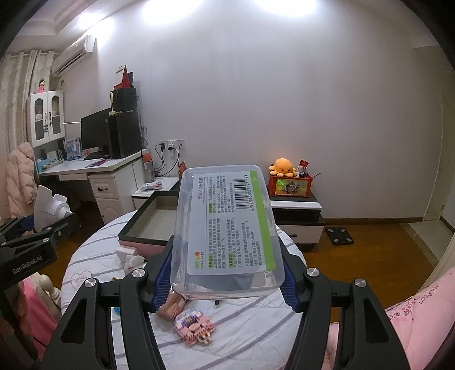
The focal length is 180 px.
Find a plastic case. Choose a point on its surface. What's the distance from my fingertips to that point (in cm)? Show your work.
Where the fingertips would meet: pixel (225, 243), depth ≈ 12.9 cm
Plastic case: pixel (213, 284), depth ≈ 7.3 cm
Ahead = object depth − fingertip depth = 7.3 − 12.9 = -5.6 cm
Right of the fingertips ≈ -0.6 cm
Down from the fingertips ≈ 0.4 cm
Straight-line distance = √(ahead² + right² + down²) = √((-5.6)² + (-0.6)² + 0.4²) = 5.6 cm
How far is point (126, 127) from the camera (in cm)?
117.6
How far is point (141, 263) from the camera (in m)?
0.286
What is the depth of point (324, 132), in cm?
122.5
